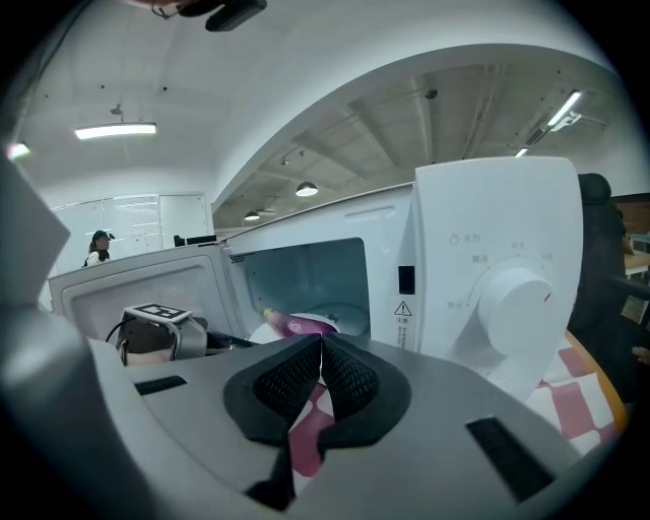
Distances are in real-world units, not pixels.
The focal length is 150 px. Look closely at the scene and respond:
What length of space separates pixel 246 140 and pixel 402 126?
357.2 centimetres

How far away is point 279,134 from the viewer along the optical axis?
1.335 meters

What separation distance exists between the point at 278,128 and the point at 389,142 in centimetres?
376.3

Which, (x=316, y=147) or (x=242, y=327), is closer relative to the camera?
(x=242, y=327)

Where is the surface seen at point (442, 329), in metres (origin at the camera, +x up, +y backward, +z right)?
(-0.047, -0.080, 0.077)

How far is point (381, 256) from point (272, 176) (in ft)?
17.055

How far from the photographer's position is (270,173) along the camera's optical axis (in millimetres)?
4183

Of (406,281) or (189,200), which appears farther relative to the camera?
(189,200)

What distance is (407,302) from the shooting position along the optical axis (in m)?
0.112

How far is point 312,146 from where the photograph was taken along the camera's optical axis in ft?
11.221

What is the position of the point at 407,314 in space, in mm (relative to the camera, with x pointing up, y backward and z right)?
(-47, -113, 68)

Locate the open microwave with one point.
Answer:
[488,234]

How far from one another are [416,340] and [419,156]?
616.9cm

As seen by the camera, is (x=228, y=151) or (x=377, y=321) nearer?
(x=377, y=321)

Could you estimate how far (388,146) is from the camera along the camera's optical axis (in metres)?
3.738

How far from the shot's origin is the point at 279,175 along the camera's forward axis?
438.2 centimetres

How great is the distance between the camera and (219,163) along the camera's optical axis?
94.13 inches

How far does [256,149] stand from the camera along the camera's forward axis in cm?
156.0
